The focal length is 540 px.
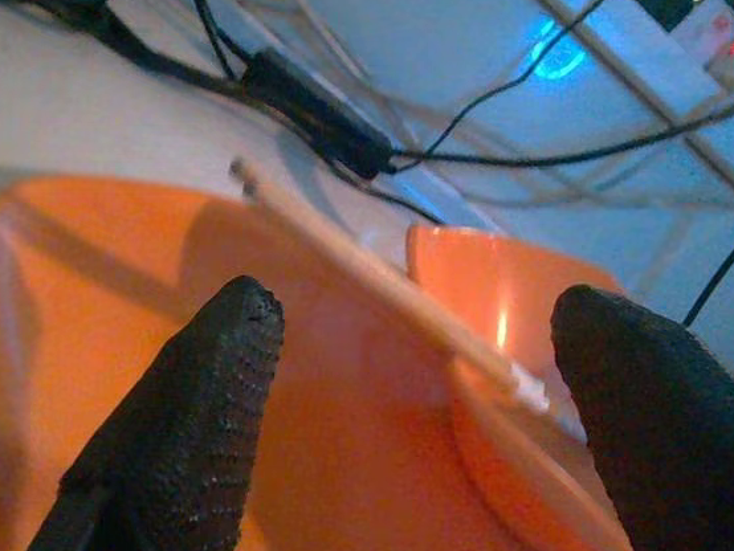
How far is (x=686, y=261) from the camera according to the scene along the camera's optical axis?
19.52 inches

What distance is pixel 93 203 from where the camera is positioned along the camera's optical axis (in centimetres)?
16.1

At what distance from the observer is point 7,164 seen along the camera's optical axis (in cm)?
18.0

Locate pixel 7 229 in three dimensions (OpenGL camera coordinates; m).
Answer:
(-0.086, 0.011, -0.128)

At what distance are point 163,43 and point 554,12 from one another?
0.995 ft

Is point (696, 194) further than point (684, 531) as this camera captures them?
Yes

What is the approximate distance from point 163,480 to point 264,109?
1.201 ft

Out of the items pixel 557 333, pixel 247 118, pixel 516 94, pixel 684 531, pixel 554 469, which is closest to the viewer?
pixel 684 531

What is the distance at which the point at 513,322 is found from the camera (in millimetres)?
265

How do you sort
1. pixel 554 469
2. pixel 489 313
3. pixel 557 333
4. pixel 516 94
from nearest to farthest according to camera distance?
pixel 557 333 → pixel 554 469 → pixel 489 313 → pixel 516 94

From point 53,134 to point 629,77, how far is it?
0.418 meters

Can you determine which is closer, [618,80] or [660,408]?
[660,408]

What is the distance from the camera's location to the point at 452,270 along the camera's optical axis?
23.1 centimetres

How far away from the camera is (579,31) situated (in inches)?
16.65

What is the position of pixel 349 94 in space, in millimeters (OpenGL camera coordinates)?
(-16, 161, -475)

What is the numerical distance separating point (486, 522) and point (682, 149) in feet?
1.307

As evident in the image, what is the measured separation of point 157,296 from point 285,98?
0.998 ft

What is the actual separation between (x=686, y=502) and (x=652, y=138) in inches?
15.32

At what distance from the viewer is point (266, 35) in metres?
0.466

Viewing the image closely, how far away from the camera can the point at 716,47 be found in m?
0.469

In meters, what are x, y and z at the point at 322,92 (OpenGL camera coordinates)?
(-0.038, 0.156, -0.453)

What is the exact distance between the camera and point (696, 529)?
6.0cm

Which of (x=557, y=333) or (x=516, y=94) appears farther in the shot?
(x=516, y=94)
